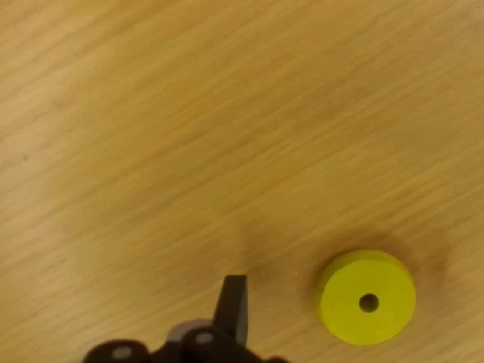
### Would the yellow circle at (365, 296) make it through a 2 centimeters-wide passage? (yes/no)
No.

